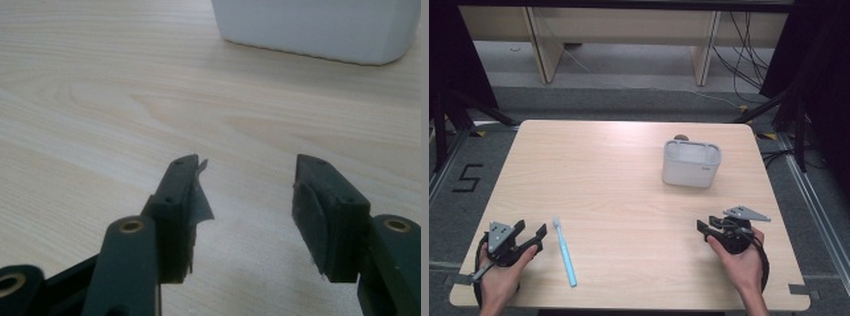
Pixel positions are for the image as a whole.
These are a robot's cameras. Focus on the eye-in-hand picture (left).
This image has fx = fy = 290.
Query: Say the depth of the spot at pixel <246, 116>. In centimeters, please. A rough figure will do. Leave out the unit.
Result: 19
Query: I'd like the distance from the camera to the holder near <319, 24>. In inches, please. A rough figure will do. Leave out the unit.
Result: 7
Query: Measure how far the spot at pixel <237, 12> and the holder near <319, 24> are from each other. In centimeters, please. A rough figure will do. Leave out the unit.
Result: 6
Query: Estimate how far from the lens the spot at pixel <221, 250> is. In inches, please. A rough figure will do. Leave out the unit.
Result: 6
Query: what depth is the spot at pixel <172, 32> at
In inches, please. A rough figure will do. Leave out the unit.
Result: 11
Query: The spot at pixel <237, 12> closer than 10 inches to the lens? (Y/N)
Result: Y
